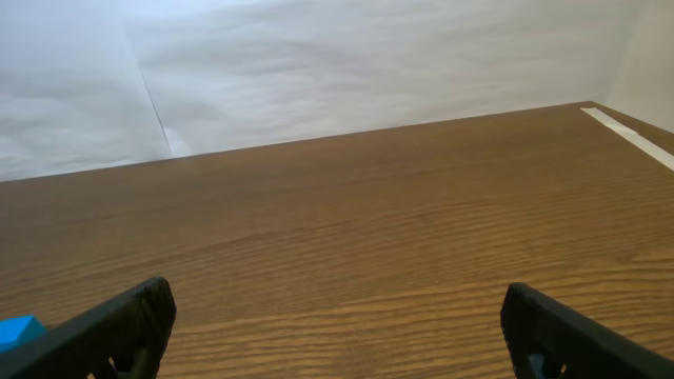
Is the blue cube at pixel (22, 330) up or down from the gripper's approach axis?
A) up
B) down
B) down
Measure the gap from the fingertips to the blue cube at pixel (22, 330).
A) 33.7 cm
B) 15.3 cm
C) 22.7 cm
A) 33.7 cm
